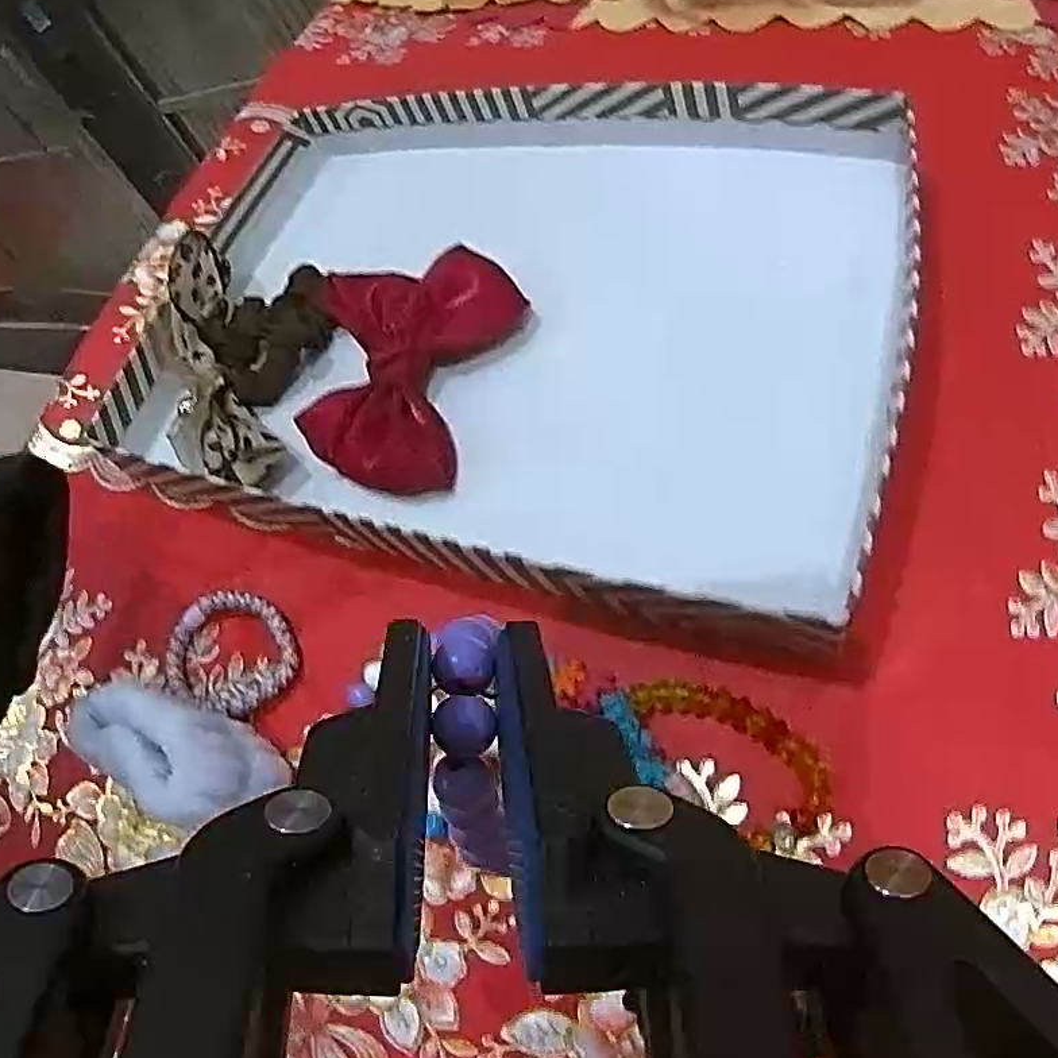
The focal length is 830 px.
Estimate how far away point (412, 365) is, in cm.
33.0
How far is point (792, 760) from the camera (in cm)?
21.5
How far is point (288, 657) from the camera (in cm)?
29.4
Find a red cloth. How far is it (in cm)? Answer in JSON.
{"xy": [987, 724], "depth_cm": 19.7}
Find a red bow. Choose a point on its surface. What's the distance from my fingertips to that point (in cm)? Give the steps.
Where the fingertips would meet: at (451, 664), depth ≈ 12.9 cm
Red bow: at (379, 431), depth ≈ 32.3 cm
Forward = object depth - fingertip depth = 32.3 - 12.9 = 19.4 cm
Right of the fingertips ≈ -2.6 cm
Down from the fingertips ≈ -3.8 cm
Total distance = √(forward² + right² + down²) = √(19.4² + (-2.6)² + (-3.8)²) = 19.9 cm
